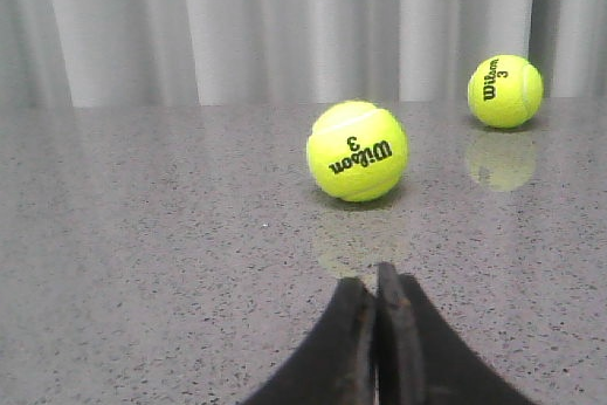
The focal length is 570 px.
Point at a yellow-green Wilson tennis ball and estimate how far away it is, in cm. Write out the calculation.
Location: (358, 150)
Endpoints: (305, 151), (407, 151)
Size in the image = 407 - 305 = 102 px
Real size ~ 6.3 cm
Distance = focal length * real size / size in the image = 570 * 6.3 / 102 = 35.2 cm
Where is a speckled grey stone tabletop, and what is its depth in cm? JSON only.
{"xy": [164, 281], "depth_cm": 28.9}
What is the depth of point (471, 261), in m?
0.30
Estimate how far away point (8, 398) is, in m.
0.22
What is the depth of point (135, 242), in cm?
32.8
